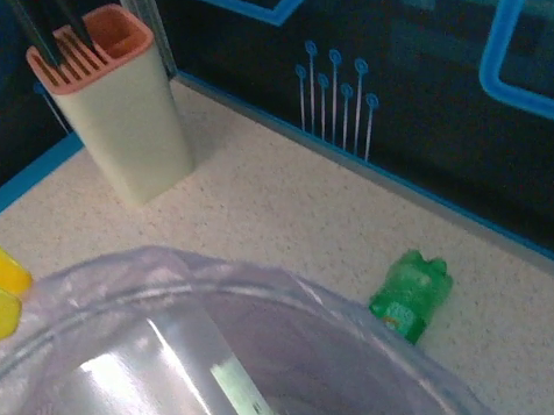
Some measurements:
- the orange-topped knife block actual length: 20.1 centimeters
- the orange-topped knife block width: 12.1 centimeters
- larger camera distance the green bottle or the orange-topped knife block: the orange-topped knife block
